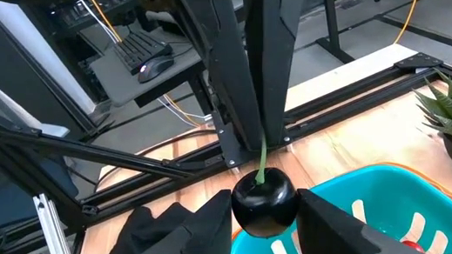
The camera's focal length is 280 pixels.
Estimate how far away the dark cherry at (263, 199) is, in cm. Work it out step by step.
Actual size ≈ 2.4 cm
Opposite edges: (249, 173), (281, 232)
Apparent size = √((281 − 249)² + (232 − 173)²) = 67 px
Distance = focal length × actual size ÷ apparent size = 280 × 2.4 ÷ 67 = 10.0 cm
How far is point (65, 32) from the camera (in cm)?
280.9
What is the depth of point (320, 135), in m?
0.519
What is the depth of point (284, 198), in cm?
9.6
